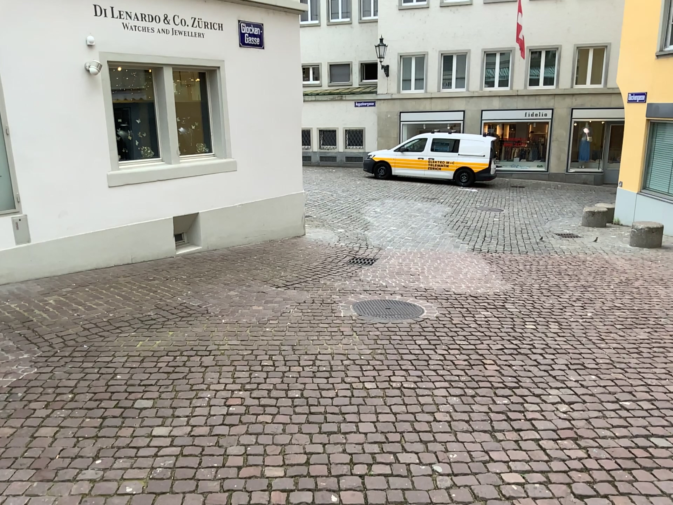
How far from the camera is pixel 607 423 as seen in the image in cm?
321

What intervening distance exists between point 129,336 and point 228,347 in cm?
88

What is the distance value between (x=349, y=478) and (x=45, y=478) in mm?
1406

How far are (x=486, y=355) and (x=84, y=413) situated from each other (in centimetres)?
282

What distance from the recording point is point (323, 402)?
3436 mm

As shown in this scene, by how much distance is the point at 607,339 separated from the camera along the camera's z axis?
15.2ft

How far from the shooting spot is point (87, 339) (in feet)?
14.7

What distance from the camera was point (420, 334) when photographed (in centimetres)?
476

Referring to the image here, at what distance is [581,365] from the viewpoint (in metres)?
4.07

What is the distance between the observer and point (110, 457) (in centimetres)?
277

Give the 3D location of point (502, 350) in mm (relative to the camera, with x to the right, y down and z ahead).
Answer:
(1346, 762, 4395)

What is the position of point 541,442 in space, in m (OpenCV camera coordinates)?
(1.13, 1.01, 3.00)

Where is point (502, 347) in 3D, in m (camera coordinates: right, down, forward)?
(1.36, 0.75, 4.45)

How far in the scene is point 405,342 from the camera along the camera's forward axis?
179 inches

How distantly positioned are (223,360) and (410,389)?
138cm

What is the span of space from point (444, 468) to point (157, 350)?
2.45 m

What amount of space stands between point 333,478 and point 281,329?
2295 mm

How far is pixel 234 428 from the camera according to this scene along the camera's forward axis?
310 centimetres
